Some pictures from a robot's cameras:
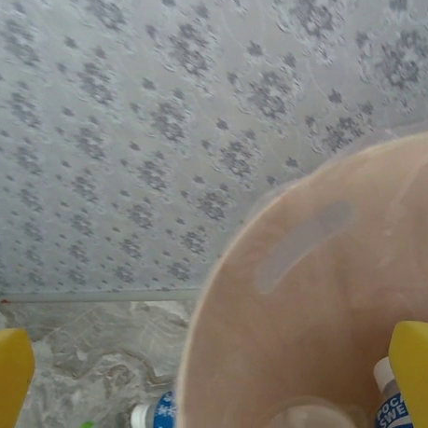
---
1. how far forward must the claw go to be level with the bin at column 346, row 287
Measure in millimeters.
149 millimeters
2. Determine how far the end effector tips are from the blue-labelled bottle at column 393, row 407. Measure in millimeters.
201 millimeters
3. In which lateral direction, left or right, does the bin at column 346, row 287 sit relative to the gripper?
Right
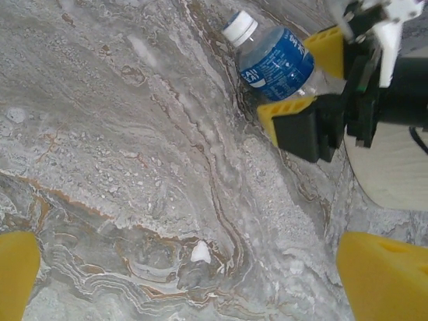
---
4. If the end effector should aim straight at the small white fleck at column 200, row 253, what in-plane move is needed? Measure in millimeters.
Right 12 millimeters, down 131 millimeters
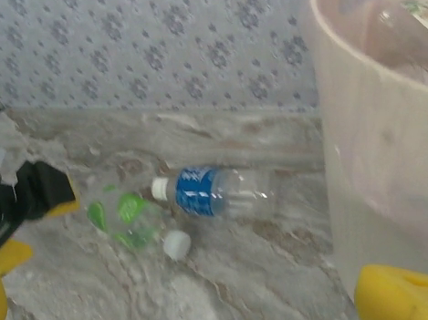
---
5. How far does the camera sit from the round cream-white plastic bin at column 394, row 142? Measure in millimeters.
156 millimeters
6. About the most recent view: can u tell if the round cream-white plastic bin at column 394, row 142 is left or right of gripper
Right
